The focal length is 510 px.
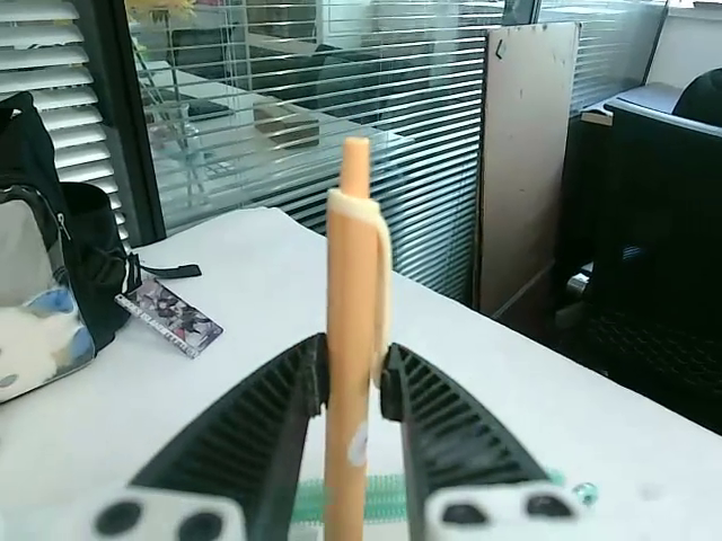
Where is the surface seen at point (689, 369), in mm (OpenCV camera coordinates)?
(494, 153, 793)

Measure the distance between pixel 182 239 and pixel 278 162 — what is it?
0.237m

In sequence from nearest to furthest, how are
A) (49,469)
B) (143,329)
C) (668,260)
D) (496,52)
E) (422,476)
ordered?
(422,476)
(49,469)
(143,329)
(668,260)
(496,52)

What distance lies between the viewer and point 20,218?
1.329 ft

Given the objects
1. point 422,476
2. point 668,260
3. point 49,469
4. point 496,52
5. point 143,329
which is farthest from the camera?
point 496,52

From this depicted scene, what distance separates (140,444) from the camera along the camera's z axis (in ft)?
1.368

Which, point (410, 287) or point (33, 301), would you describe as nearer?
point (33, 301)

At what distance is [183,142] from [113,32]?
0.573 ft

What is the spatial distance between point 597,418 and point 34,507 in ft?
1.519

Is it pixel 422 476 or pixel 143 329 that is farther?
pixel 143 329

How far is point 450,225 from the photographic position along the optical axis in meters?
1.355

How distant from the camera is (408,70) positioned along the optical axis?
1.032 meters

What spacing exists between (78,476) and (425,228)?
0.993 meters

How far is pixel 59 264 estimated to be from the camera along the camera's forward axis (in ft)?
1.461

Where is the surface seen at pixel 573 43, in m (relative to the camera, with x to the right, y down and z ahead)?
(0.521, -0.588, 1.320)

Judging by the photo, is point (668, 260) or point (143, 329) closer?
point (143, 329)

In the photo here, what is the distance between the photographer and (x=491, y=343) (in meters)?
0.555

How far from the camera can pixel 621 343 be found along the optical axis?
2.856 feet

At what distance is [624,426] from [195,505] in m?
0.473

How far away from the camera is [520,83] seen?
118.9 cm

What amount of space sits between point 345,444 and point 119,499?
0.075 m

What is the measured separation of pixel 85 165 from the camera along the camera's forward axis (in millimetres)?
638

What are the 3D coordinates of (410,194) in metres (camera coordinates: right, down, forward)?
(0.089, -0.179, 1.188)
